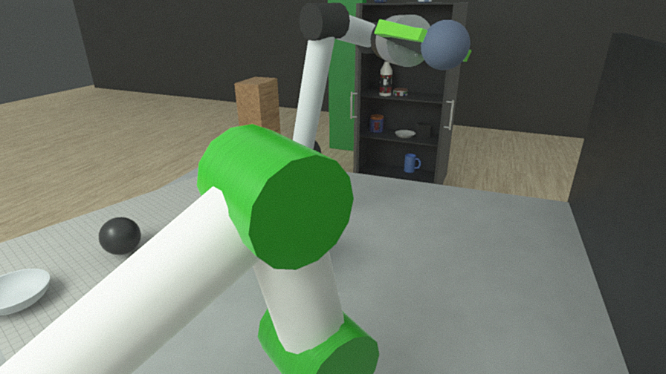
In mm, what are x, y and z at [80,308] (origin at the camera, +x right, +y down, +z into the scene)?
(-157, 76, 249)

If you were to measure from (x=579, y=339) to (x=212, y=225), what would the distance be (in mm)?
520

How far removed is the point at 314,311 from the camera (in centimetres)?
30.8

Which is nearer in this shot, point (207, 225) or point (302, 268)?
point (207, 225)

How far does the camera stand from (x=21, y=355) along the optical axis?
0.248 metres

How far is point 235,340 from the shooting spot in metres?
0.532

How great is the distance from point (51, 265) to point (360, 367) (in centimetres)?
60.6

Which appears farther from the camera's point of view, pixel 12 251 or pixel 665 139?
pixel 12 251

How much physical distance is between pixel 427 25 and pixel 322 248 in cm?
43.8

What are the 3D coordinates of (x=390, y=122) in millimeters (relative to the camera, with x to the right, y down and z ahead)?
(376, -420, 2622)

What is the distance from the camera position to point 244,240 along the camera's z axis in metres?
0.247

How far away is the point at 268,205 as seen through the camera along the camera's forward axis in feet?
0.763

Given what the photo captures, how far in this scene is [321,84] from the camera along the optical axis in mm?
654

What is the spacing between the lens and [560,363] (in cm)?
49.5

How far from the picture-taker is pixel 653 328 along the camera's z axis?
1.442 feet

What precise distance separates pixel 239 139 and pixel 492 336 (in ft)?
1.464

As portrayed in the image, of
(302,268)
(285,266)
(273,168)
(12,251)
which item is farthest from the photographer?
(12,251)
